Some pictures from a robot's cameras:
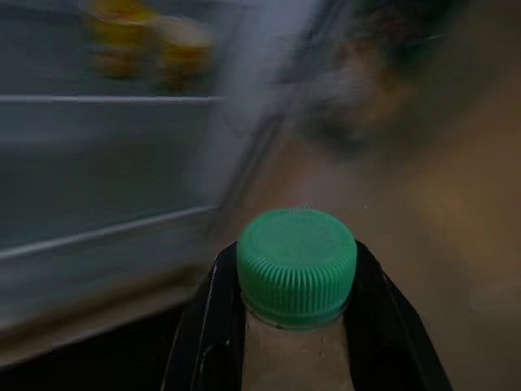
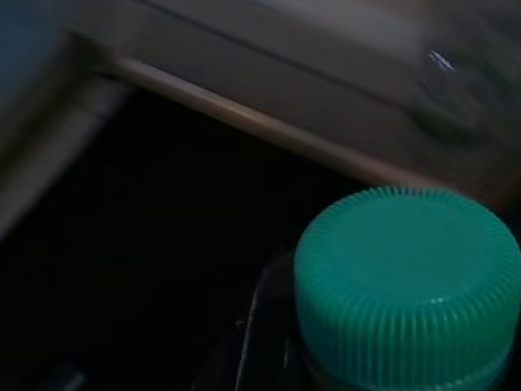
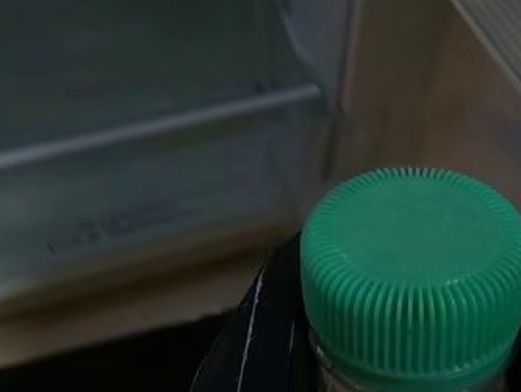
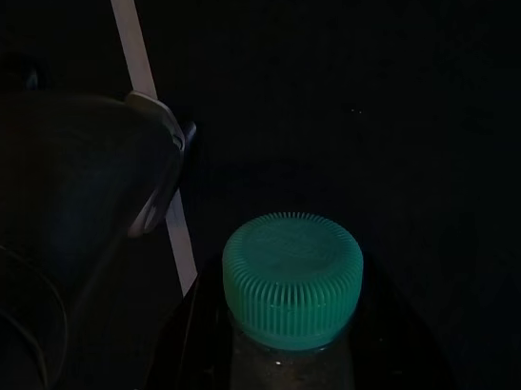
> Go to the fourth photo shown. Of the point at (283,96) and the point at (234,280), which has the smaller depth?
point at (234,280)
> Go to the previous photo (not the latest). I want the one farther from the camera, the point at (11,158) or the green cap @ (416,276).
point at (11,158)
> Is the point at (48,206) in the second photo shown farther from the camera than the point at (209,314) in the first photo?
Yes.
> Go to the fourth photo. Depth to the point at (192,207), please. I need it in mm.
574
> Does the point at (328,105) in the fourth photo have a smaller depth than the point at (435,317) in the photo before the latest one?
No.
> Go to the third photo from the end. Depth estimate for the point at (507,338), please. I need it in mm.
69
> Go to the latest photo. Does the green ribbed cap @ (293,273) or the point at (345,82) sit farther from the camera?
point at (345,82)
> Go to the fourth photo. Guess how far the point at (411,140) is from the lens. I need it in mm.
589
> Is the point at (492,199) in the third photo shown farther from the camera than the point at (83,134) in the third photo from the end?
No.
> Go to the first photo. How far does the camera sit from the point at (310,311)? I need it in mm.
72
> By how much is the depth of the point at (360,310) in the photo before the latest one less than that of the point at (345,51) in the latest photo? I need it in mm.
487
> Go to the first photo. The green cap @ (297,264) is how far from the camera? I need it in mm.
72
